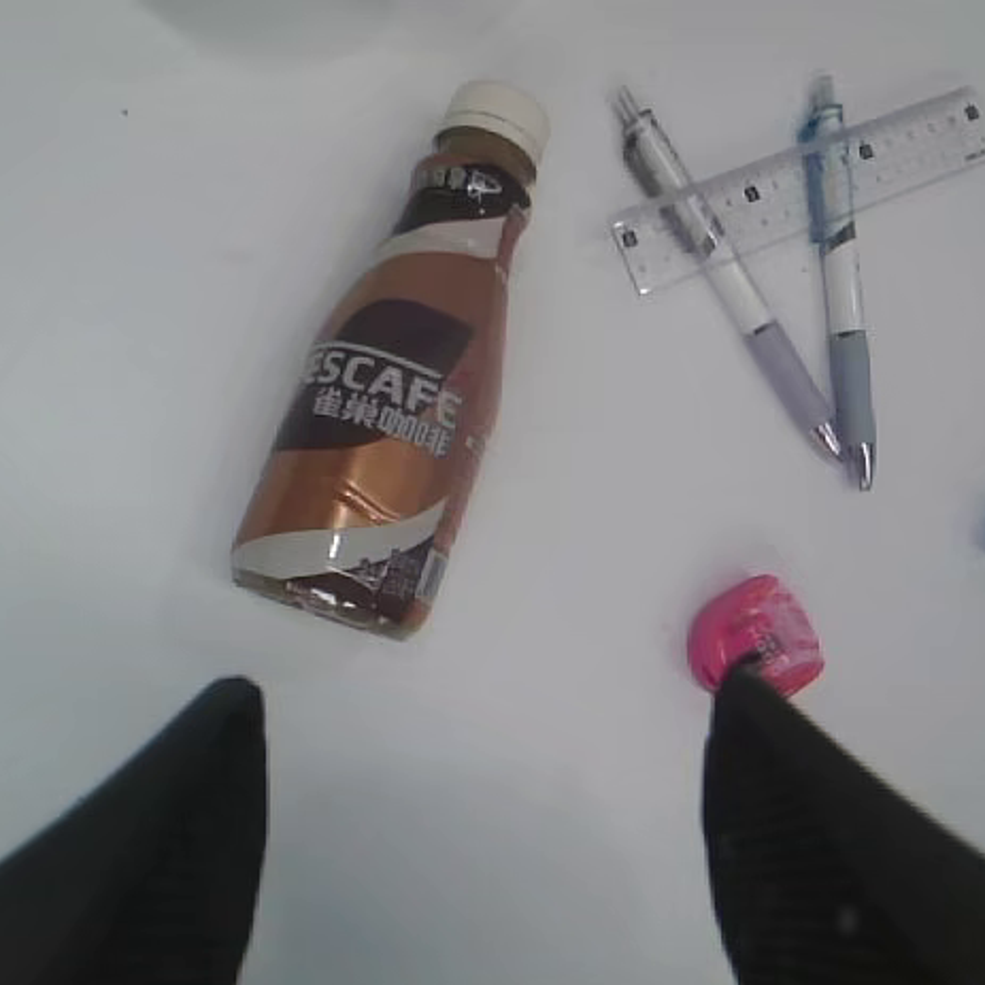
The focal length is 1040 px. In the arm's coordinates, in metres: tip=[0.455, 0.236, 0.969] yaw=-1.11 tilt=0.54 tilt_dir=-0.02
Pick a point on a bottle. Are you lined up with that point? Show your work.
Bottle: at (347, 532)
Spot straight below the gripper: (296, 646)
Gap right in the image ≈ 0.006 m
Gap up in the image ≈ 0.032 m
Image right, in the arm's axes = (cos(yaw), sin(yaw)) = (cos(-1.11), sin(-1.11)) = (0.445, -0.896)
Image up, in the arm's axes = (-sin(yaw), cos(yaw)) = (0.896, 0.445)
Move = gap right × image right + gap up × image up = 0.006 × (0.445, -0.896) + 0.032 × (0.896, 0.445) = (0.031, 0.009) m
New position = tip + move = (0.455, 0.236) + (0.031, 0.009) = (0.486, 0.245) m
Distance to move = √(0.031² + 0.009²) = 0.032 m
Lined up (within 0.02 m)? 0.032 ≥ 0.02, so no
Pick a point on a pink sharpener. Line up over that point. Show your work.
Pink sharpener: at (758, 618)
Spot straight below the gripper: (296, 646)
Gap right in the image ≈ 0.148 m
Gap up in the image ≈ 0.009 m
Image right, in the arm's axes = (cos(yaw), sin(yaw)) = (cos(-1.11), sin(-1.11)) = (0.445, -0.896)
Image up, in the arm's axes = (-sin(yaw), cos(yaw)) = (0.896, 0.445)
Move = gap right × image right + gap up × image up = 0.148 × (0.445, -0.896) + 0.009 × (0.896, 0.445) = (0.074, -0.129) m
New position = tip + move = (0.455, 0.236) + (0.074, -0.129) = (0.529, 0.107) m
Distance to move = √(0.074² + (-0.129)²) = 0.149 m
Lined up before the move (within 0.02 m)? 0.149 ≥ 0.02, so no
